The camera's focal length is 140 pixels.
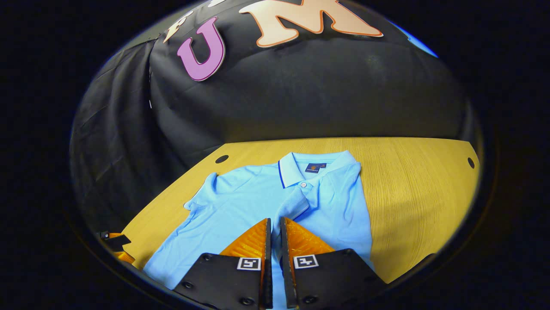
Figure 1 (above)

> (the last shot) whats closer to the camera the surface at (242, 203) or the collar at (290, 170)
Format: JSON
{"result": "surface at (242, 203)"}
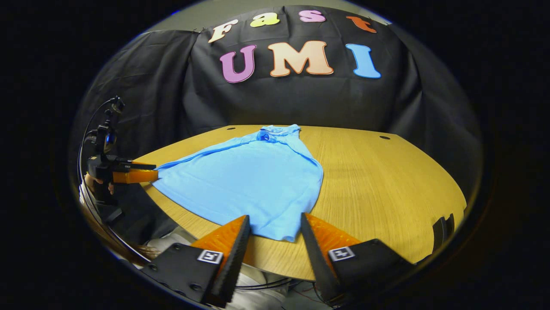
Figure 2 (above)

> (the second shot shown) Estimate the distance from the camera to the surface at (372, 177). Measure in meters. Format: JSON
{"result_m": 0.229}
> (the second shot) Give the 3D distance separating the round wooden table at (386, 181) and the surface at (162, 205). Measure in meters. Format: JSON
{"result_m": 0.437}
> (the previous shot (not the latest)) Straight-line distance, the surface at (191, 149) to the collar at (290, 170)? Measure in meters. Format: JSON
{"result_m": 0.606}
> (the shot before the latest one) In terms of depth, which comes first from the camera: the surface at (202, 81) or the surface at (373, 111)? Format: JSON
{"result": "surface at (373, 111)"}
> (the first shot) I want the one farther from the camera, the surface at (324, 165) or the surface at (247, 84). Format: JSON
{"result": "surface at (247, 84)"}
